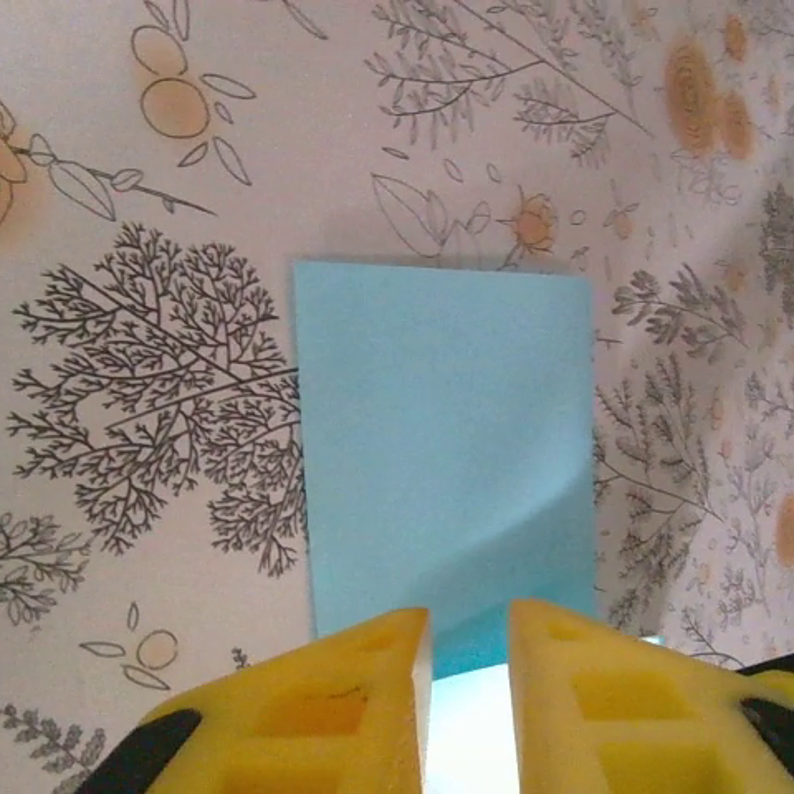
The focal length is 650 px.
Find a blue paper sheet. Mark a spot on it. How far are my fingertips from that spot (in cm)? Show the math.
Where the fingertips would meet: pixel (471, 633), depth: about 9.4 cm
Blue paper sheet: pixel (447, 379), depth: about 17.0 cm
Ahead = object depth - fingertip depth = 17.0 - 9.4 = 7.6 cm
Right of the fingertips: about -0.5 cm
Down from the fingertips: about -3.9 cm
Total distance = sqrt(ahead^2 + right^2 + down^2) = sqrt(7.6^2 + (-0.5)^2 + (-3.9)^2) = 8.6 cm
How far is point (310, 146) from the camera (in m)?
0.14
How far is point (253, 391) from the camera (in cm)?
13.3
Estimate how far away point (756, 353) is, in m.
0.30
